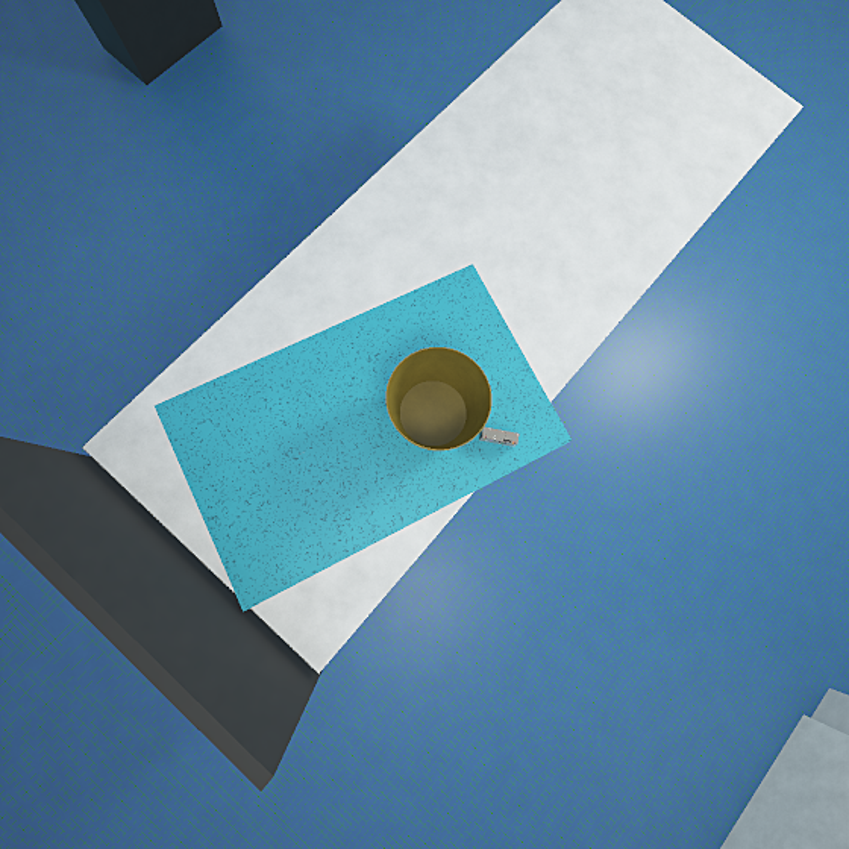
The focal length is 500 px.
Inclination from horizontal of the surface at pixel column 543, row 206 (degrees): 0
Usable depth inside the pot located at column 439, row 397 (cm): 12.4
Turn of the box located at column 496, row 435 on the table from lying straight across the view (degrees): 10
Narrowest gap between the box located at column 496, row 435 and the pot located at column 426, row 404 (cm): 2.3
